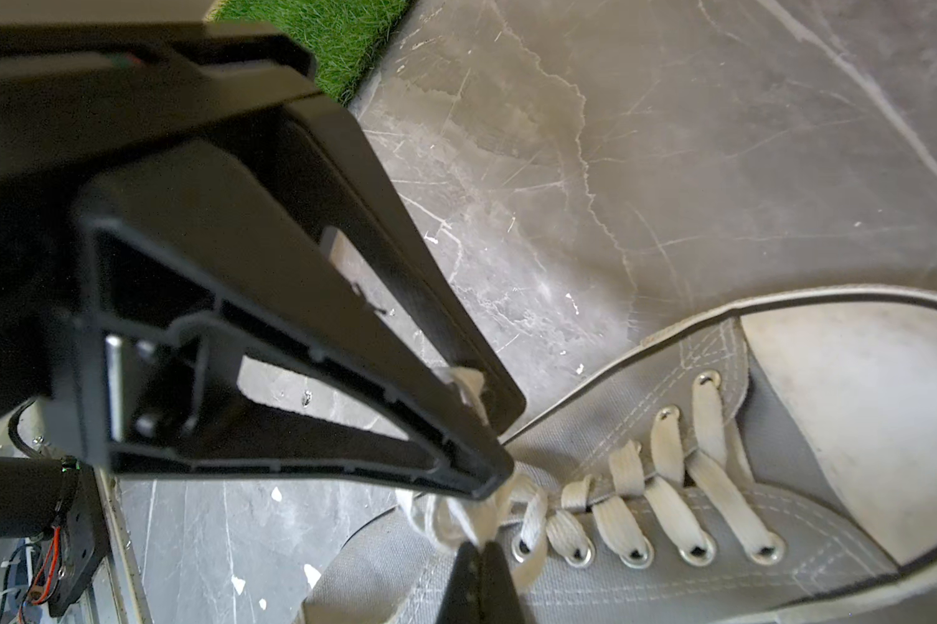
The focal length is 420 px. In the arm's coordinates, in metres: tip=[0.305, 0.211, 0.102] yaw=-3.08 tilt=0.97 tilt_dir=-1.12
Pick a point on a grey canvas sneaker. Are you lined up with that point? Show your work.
Grey canvas sneaker: pixel (805, 455)
Going straight down, the gripper lands at: (539, 551)
Offset right in the picture ≈ 0.074 m
Offset up in the picture ≈ 0.025 m
Picture right, in the arm's axes = (cos(yaw), sin(yaw)) = (cos(-3.08), sin(-3.08)) = (-0.998, -0.062)
Picture up, in the arm's axes = (-sin(yaw), cos(yaw)) = (0.062, -0.998)
Move = offset right × picture right + offset up × picture up = 0.074 × (-0.998, -0.062) + 0.025 × (0.062, -0.998) = (-0.072, -0.030) m
New position = tip + move = (0.305, 0.211) + (-0.072, -0.030) = (0.233, 0.181) m
Distance to move = √((-0.072)² + (-0.030)²) = 0.078 m
Lined up (within 0.02 m)? 0.078 ≥ 0.02, so no
